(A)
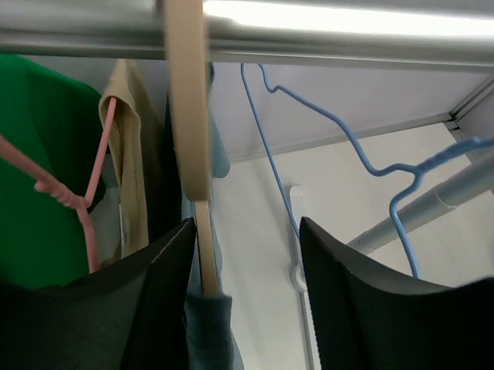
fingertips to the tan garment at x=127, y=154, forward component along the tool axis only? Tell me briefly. Still 0.089 m.
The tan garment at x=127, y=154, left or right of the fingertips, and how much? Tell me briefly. About 0.093 m left.
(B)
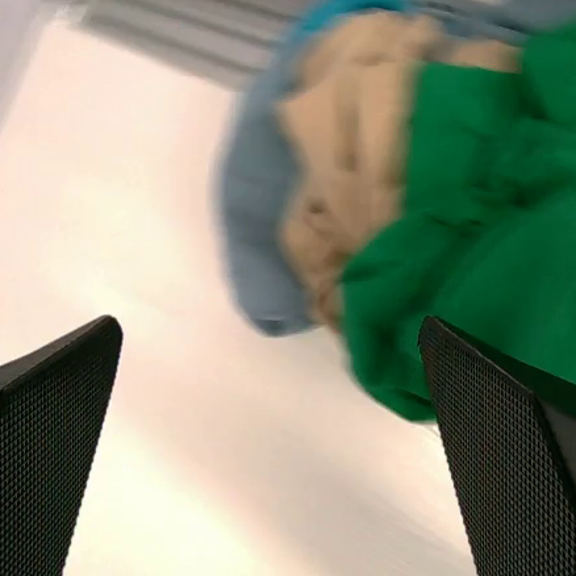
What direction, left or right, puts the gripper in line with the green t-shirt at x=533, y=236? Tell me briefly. My answer: right.
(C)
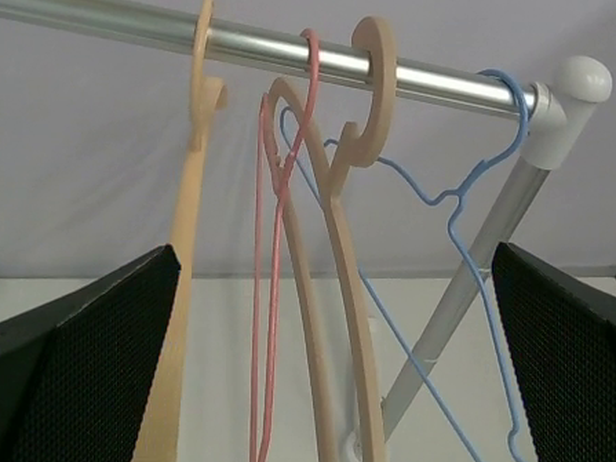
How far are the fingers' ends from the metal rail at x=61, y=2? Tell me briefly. I estimate 0.189 m.
